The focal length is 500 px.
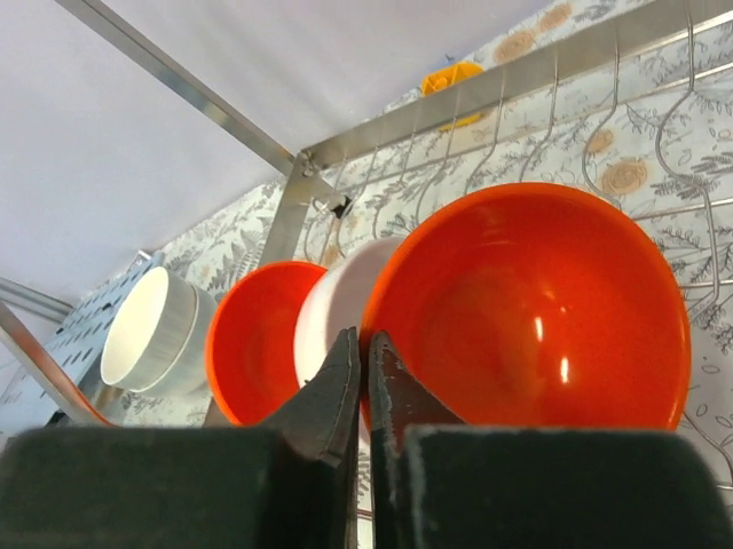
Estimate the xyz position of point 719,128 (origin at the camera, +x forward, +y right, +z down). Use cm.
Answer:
(28.8, 20.8, -8.6)

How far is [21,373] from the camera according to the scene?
0.846 meters

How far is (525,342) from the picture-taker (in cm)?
19.8

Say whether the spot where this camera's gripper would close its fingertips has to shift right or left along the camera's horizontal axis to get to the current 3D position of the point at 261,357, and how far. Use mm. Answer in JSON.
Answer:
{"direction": "left", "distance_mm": 63}

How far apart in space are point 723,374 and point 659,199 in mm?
111

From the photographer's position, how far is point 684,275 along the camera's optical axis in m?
0.262

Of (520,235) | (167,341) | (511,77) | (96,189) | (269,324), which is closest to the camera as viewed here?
(520,235)

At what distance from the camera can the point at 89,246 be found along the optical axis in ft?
2.556

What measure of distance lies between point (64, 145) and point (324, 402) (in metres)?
0.666

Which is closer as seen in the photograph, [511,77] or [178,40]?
[511,77]

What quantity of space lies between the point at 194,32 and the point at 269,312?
1.130 ft

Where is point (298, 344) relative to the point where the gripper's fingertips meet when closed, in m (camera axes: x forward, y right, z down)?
(0.078, -0.031, 0.012)

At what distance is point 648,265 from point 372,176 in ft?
1.170

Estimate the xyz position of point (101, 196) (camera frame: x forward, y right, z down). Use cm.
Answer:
(68.4, -36.7, -10.8)

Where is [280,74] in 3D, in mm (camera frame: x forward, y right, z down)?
(532, -93, -214)

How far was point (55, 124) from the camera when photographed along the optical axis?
0.586 metres

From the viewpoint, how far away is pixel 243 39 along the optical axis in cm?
49.9

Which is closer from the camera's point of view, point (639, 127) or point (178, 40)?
point (639, 127)

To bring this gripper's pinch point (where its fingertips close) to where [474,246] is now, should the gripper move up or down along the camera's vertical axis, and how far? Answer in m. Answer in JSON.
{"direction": "up", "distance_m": 0.030}

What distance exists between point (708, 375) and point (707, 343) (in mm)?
16

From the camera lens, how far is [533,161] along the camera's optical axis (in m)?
0.370

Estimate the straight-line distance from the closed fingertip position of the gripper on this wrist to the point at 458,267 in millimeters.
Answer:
56

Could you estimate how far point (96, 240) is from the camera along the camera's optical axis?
76.8 centimetres

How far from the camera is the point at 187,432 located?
34 millimetres

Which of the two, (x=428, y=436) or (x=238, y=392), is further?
(x=238, y=392)

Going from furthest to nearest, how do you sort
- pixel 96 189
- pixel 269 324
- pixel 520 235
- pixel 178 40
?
pixel 96 189
pixel 178 40
pixel 269 324
pixel 520 235

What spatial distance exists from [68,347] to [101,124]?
310mm
